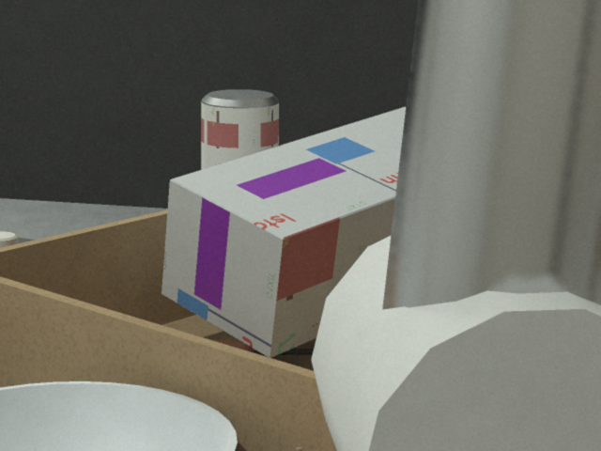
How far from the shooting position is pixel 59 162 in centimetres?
150.5

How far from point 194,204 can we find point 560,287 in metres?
0.459

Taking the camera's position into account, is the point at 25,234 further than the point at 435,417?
Yes

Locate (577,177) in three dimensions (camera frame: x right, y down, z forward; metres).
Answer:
(0.082, -0.014, 0.468)

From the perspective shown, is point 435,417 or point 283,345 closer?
point 435,417

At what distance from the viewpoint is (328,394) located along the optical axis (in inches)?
21.03

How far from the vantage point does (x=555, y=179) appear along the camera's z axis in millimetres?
467

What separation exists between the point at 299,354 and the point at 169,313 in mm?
103

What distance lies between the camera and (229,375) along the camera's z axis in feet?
2.413

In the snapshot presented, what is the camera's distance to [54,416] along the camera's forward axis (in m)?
0.761

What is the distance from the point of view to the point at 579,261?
0.475 metres

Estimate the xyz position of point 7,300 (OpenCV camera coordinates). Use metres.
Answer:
(-0.155, 0.040, 0.840)

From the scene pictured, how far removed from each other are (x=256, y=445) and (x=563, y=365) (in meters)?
0.292

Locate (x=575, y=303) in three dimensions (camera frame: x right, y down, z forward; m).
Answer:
(0.080, 0.023, 0.464)

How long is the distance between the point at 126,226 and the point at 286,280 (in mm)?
137

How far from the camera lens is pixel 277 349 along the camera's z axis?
2.959 feet

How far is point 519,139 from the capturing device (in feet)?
1.527

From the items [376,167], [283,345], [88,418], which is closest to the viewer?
[88,418]

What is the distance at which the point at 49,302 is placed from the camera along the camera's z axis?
816mm

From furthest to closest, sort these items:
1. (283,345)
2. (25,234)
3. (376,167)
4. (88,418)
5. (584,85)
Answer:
(25,234) → (376,167) → (283,345) → (88,418) → (584,85)

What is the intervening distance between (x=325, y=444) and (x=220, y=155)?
15.82 inches

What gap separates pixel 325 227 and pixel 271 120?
7.84 inches
